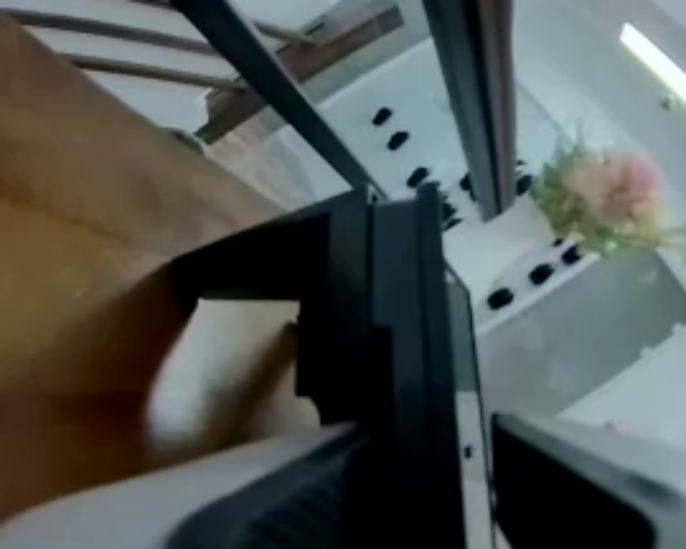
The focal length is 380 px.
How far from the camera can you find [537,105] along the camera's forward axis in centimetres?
319.5

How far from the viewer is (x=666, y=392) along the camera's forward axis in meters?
2.120

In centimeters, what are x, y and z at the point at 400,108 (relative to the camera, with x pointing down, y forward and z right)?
(-170.2, 366.1, 54.2)

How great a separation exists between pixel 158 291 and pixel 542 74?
13.196ft

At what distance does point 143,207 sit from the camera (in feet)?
0.548

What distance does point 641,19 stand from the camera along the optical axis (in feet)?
3.930

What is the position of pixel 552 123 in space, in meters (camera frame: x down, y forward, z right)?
(-1.446, 3.110, 1.964)

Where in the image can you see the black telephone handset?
[425, 453]

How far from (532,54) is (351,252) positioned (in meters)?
4.126

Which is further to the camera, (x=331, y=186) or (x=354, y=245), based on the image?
(x=331, y=186)

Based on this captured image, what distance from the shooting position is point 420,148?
3.542 meters

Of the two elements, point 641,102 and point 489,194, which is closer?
point 489,194

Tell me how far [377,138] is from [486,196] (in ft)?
10.577

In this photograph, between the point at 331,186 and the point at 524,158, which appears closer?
the point at 524,158

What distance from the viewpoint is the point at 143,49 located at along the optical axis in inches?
58.44

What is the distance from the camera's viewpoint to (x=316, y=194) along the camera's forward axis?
376.7 cm

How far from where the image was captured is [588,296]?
2.757 meters

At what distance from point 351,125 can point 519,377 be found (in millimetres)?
2882
